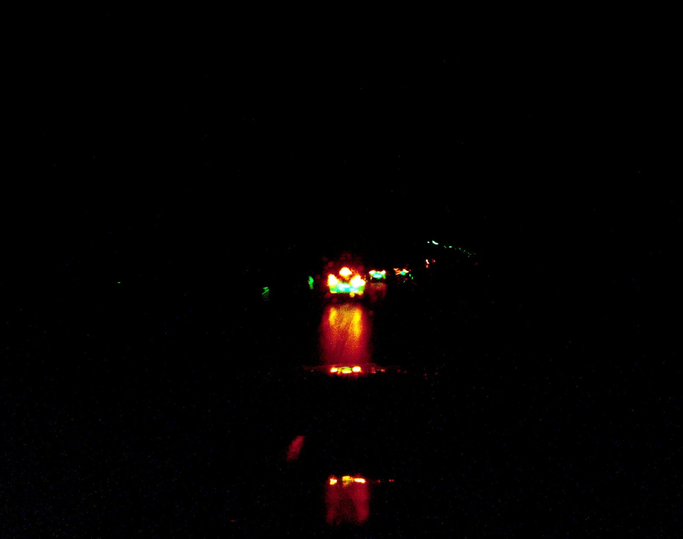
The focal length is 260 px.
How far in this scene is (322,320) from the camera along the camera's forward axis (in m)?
7.49

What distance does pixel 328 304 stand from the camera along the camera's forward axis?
38.1 feet

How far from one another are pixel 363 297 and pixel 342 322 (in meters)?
5.44

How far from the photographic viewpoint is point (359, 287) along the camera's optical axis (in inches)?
476

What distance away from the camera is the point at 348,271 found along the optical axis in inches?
483

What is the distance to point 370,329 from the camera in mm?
6319

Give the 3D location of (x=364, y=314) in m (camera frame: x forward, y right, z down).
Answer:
(8.52, 0.61, 1.52)

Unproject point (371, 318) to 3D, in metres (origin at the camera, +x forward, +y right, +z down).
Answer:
(7.74, 0.77, 1.52)

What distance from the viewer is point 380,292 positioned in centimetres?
1578

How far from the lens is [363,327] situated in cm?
669

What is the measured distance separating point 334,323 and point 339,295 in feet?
15.7

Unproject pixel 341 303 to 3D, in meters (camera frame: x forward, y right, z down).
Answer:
(11.42, -0.21, 1.57)

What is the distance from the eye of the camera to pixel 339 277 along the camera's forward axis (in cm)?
1197

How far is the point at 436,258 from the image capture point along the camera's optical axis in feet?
63.6
